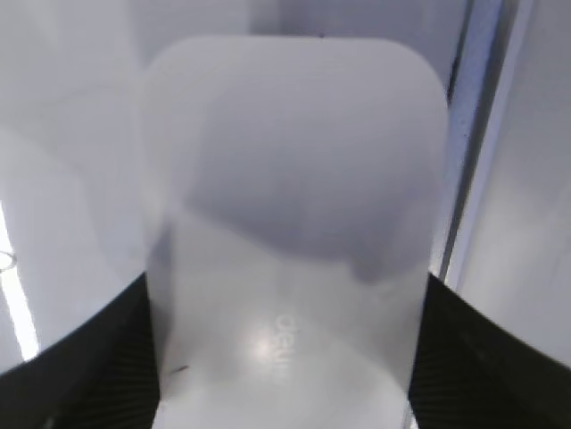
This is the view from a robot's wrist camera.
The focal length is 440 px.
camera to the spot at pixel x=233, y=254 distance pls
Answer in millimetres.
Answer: 94 millimetres
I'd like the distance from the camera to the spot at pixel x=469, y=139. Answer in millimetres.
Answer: 154 millimetres
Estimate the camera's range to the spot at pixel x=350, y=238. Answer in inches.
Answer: 3.6 inches
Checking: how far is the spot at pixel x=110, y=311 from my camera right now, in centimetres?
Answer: 9.1 centimetres
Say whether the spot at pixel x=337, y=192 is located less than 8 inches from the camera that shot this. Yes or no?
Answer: yes
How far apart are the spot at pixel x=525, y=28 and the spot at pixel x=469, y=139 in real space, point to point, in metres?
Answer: 0.038 metres
